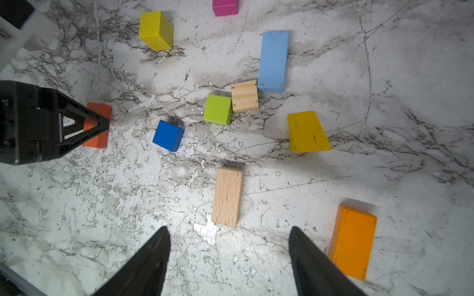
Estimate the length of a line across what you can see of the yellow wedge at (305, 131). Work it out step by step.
Physical size ≈ 3.2 cm
Edge pixels: (289, 133), (323, 130)
Apparent size = √((323 − 289)² + (133 − 130)²) = 34 px
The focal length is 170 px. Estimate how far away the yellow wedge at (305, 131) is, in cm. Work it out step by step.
Depth = focal length × physical size / apparent size = 170 × 3.2 / 34 = 16.0 cm
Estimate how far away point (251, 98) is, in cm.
18.7
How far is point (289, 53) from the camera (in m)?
0.195
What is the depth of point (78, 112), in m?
0.194
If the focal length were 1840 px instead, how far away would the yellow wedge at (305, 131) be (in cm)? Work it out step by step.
Depth = focal length × physical size / apparent size = 1840 × 3.2 / 34 = 173.2 cm
